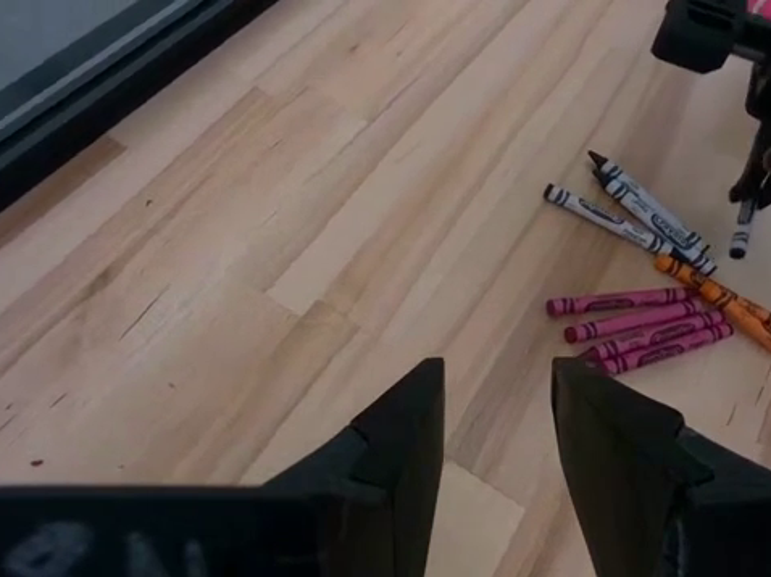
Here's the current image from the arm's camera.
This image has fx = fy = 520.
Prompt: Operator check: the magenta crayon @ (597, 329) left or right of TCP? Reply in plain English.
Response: To reach the magenta crayon @ (597, 329), the hand has to go right.

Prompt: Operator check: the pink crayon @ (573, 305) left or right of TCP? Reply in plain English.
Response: To reach the pink crayon @ (573, 305), the hand has to go right.

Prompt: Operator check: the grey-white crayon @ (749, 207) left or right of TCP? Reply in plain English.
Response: To reach the grey-white crayon @ (749, 207), the hand has to go right.

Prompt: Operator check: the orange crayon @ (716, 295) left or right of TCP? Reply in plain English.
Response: To reach the orange crayon @ (716, 295), the hand has to go right.

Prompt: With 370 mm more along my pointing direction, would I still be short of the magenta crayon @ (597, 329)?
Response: no

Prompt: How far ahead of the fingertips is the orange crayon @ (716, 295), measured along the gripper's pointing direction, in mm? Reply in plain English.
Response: In the pointing direction, the distance still to close between the jaws and the orange crayon @ (716, 295) is 173 mm.

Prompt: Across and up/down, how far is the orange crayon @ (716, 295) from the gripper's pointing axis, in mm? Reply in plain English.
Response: The sideways and vertical offset from the gripper's axis to the orange crayon @ (716, 295) is 131 mm to the right and 43 mm down.

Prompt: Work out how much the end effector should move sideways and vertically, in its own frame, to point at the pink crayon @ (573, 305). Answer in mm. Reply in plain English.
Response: The alignment correction needed for the pink crayon @ (573, 305) in the gripper frame is 49 mm to the right and 44 mm down.

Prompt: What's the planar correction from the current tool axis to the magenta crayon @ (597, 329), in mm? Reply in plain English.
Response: The in-plane displacement from the gripper axis to the magenta crayon @ (597, 329) amounts to 61 mm to the right and 54 mm down.

